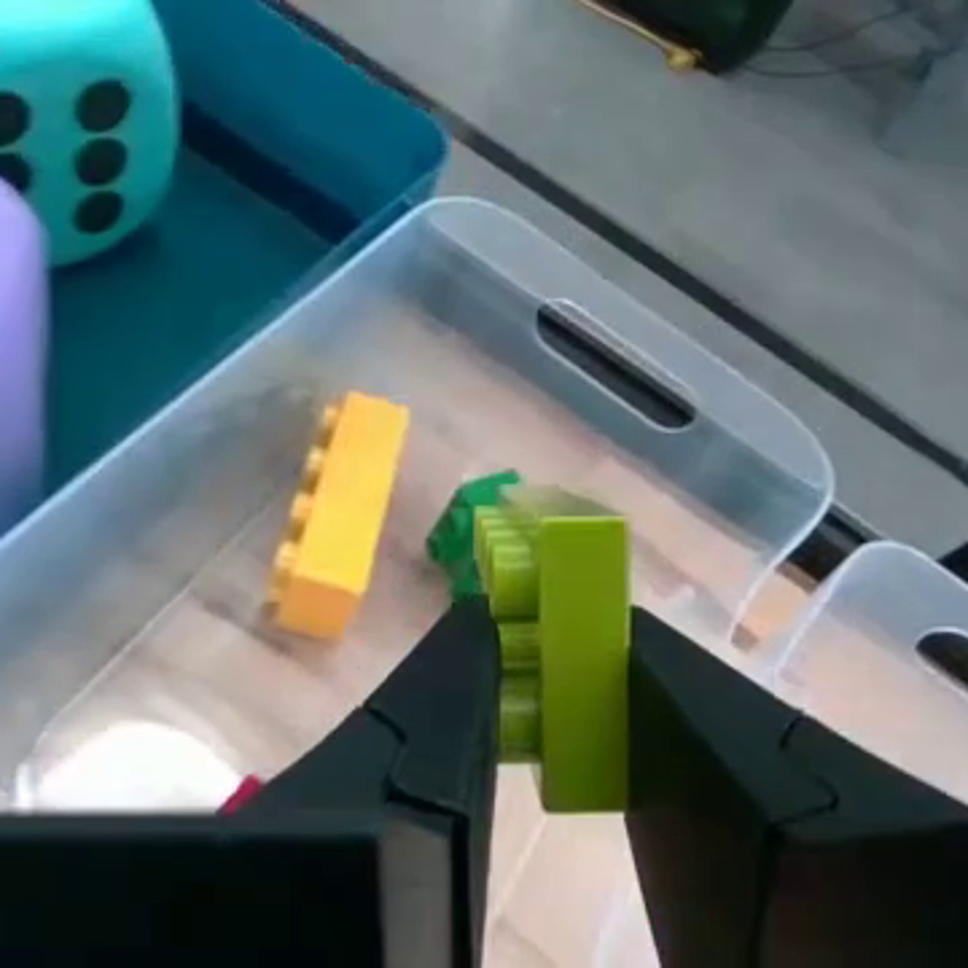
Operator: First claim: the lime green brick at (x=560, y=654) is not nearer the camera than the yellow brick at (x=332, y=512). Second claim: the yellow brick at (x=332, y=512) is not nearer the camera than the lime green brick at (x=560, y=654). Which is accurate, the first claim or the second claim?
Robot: The second claim
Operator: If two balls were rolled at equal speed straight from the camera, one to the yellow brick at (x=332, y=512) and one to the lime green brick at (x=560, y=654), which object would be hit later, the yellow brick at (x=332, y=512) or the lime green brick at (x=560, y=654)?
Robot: The yellow brick
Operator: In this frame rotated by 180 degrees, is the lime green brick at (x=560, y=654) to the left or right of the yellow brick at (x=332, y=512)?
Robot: Left
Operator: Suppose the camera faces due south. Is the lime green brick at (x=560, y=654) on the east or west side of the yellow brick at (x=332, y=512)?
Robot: West
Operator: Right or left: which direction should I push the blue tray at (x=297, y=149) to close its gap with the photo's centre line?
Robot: Right
